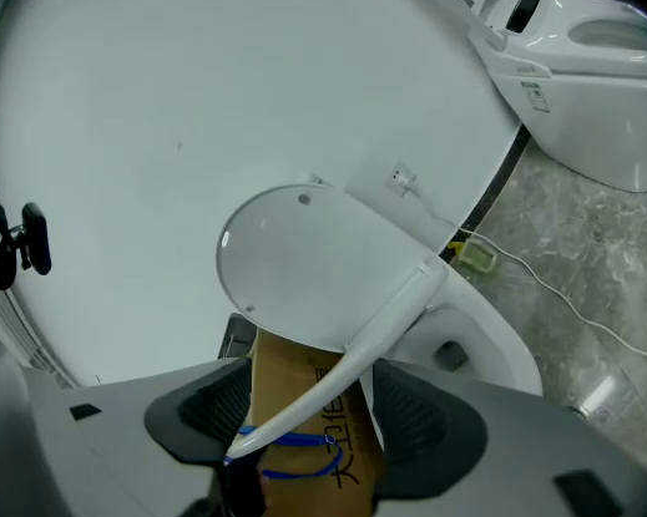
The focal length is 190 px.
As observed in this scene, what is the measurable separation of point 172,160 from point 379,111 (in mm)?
592

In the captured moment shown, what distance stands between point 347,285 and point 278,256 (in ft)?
0.512

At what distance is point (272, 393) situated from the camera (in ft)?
1.324

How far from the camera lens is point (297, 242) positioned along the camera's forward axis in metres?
0.340

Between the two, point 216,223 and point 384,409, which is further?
point 216,223

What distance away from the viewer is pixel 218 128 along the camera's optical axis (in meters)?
0.395

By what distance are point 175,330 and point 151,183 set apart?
669 mm

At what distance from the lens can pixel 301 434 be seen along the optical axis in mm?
334

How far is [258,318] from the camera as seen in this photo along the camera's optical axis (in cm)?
42.0

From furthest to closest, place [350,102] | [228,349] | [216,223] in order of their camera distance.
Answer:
[228,349], [216,223], [350,102]

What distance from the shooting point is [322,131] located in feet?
1.483

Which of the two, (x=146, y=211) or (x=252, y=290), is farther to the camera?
(x=146, y=211)

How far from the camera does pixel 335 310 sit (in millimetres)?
429

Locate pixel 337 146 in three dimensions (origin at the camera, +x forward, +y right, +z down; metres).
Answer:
(0.478, 0.041, -0.308)

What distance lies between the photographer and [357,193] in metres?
0.553

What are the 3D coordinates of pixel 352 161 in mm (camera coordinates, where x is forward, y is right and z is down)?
(505, 84, -276)

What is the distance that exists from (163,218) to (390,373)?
0.688 metres

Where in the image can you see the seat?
(383,319)
